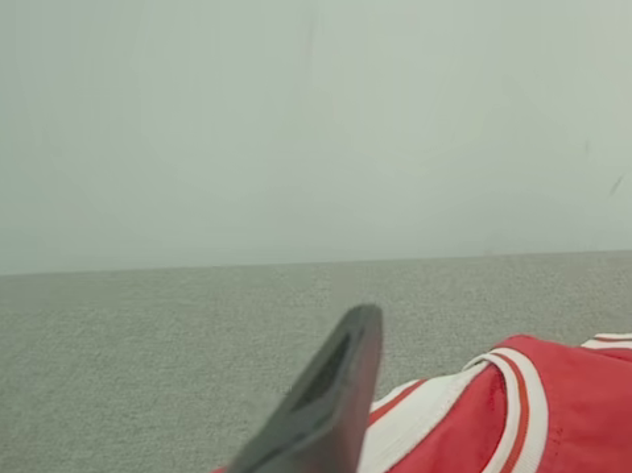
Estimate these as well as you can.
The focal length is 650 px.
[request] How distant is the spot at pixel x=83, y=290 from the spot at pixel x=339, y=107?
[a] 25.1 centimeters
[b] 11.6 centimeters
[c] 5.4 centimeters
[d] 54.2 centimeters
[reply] [a]
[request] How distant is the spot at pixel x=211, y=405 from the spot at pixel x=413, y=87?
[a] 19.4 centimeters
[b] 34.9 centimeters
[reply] [b]
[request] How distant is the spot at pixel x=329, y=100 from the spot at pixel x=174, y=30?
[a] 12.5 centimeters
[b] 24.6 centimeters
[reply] [a]
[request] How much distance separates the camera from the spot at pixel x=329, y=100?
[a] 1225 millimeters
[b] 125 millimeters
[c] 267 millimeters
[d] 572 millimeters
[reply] [d]
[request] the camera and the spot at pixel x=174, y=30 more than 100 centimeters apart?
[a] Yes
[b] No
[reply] [b]
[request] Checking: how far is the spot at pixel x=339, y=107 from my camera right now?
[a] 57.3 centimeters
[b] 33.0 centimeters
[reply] [a]
